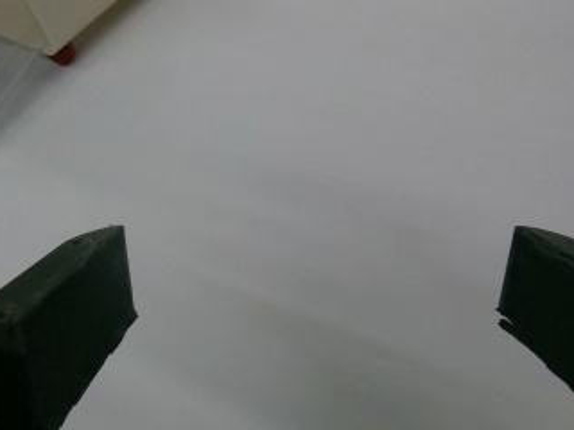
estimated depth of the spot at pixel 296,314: 15.6 centimetres
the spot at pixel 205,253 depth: 17.3 centimetres
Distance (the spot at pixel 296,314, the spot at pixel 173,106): 14.2 centimetres
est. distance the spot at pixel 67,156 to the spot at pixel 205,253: 10.1 centimetres
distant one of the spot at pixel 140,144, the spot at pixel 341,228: the spot at pixel 140,144
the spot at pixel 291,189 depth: 19.0 centimetres
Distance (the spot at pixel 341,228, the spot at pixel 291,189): 3.2 centimetres
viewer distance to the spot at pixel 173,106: 22.5 centimetres
